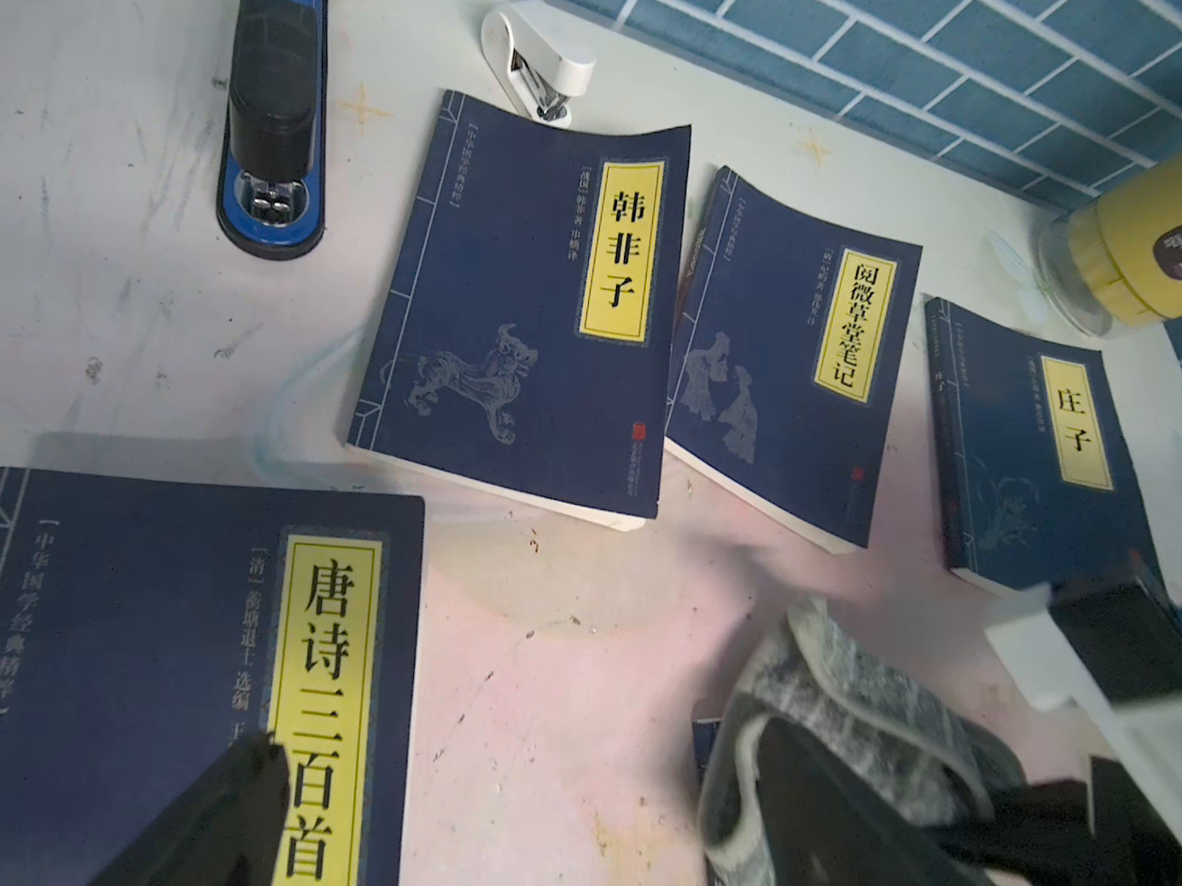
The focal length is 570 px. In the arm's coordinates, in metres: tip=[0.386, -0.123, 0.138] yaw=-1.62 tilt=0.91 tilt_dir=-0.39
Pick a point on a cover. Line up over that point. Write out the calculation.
Cover: at (792, 322)
Where the gripper would land: (415, 699)
Offset right in the image ≈ 0.211 m
Offset up in the image ≈ 0.172 m
Image right, in the arm's axes = (cos(yaw), sin(yaw)) = (cos(-1.62), sin(-1.62)) = (-0.049, -0.999)
Image up, in the arm's axes = (-sin(yaw), cos(yaw)) = (0.999, -0.049)
Move = offset right * image right + offset up * image up = 0.211 * (-0.049, -0.999) + 0.172 * (0.999, -0.049) = (0.161, -0.219) m
Target = tip + move = (0.386, -0.123) + (0.161, -0.219) = (0.547, -0.342) m
Length of the move = sqrt(0.161^2 + (-0.219)^2) = 0.272 m
Already lined up (within 0.02 m)? 0.272 >= 0.02, so no
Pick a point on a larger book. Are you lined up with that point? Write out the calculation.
Larger book: at (160, 617)
Where the gripper would land: (415, 699)
Offset right in the image ≈ -0.069 m
Offset up in the image ≈ 0.021 m
Image right, in the arm's axes = (cos(yaw), sin(yaw)) = (cos(-1.62), sin(-1.62)) = (-0.049, -0.999)
Image up, in the arm's axes = (-sin(yaw), cos(yaw)) = (0.999, -0.049)
Move = offset right * image right + offset up * image up = -0.069 * (-0.049, -0.999) + 0.021 * (0.999, -0.049) = (0.024, 0.068) m
Target = tip + move = (0.386, -0.123) + (0.024, 0.068) = (0.410, -0.055) m
Length of the move = sqrt(0.024^2 + 0.068^2) = 0.072 m
Lined up (within 0.02 m)? 0.072 >= 0.02, so no
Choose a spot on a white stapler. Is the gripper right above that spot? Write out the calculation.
White stapler: at (542, 63)
Where the gripper would land: (415, 699)
Offset right in the image ≈ 0.050 m
Offset up in the image ≈ 0.267 m
Image right, in the arm's axes = (cos(yaw), sin(yaw)) = (cos(-1.62), sin(-1.62)) = (-0.049, -0.999)
Image up, in the arm's axes = (-sin(yaw), cos(yaw)) = (0.999, -0.049)
Move = offset right * image right + offset up * image up = 0.050 * (-0.049, -0.999) + 0.267 * (0.999, -0.049) = (0.264, -0.063) m
Target = tip + move = (0.386, -0.123) + (0.264, -0.063) = (0.650, -0.186) m
Length of the move = sqrt(0.264^2 + (-0.063)^2) = 0.271 m
Lined up (within 0.02 m)? 0.271 >= 0.02, so no
